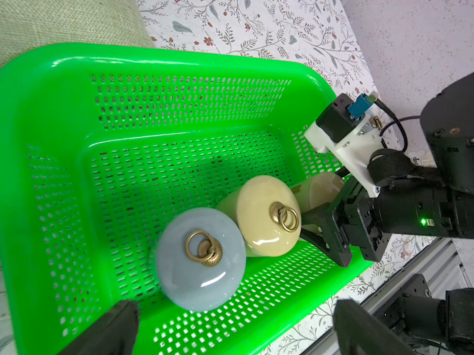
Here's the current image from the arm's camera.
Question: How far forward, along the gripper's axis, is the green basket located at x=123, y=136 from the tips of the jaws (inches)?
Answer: That'd be 7.6 in.

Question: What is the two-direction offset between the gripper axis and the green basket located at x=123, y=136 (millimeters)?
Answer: Shift 141 mm to the left and 23 mm up.

